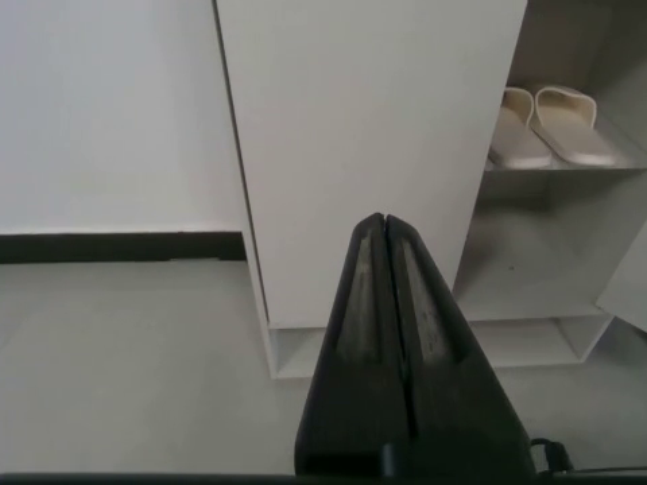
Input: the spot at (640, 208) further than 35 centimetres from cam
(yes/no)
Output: Yes
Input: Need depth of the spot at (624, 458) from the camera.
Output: The spot at (624, 458) appears at a camera distance of 64 centimetres.
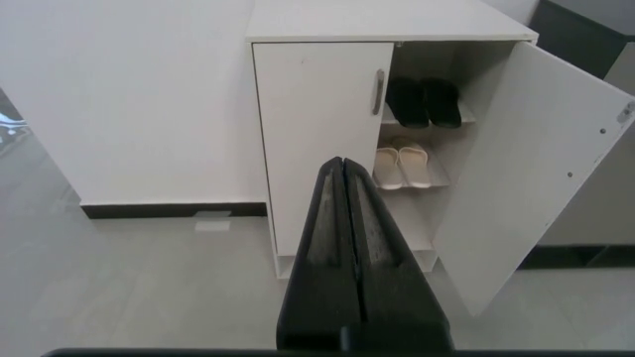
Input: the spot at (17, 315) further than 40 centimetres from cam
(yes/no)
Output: Yes
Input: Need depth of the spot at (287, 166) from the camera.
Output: The spot at (287, 166) appears at a camera distance of 80 centimetres.
